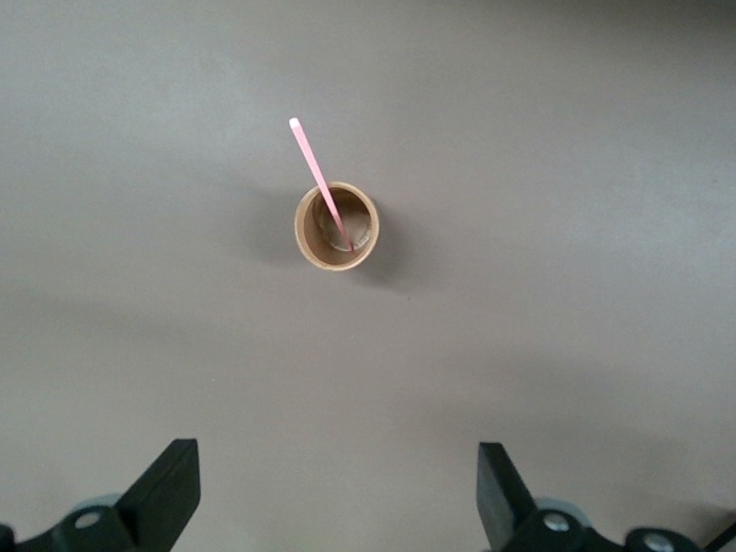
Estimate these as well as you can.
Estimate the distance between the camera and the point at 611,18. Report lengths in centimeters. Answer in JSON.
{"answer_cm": 52}
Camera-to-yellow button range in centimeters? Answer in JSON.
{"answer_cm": null}
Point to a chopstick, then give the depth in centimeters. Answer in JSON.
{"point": [317, 171], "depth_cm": 42}
